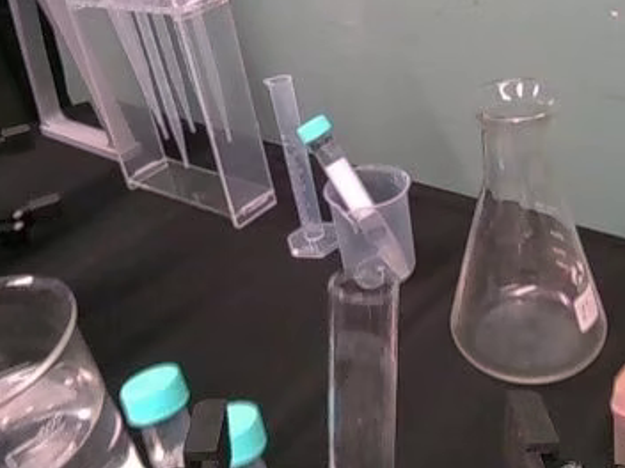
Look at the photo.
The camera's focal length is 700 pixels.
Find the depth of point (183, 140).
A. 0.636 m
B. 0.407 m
A. 0.636 m
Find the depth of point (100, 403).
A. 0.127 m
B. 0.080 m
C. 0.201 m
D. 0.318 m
D. 0.318 m
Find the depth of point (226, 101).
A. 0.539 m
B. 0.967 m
A. 0.539 m
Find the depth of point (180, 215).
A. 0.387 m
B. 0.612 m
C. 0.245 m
B. 0.612 m
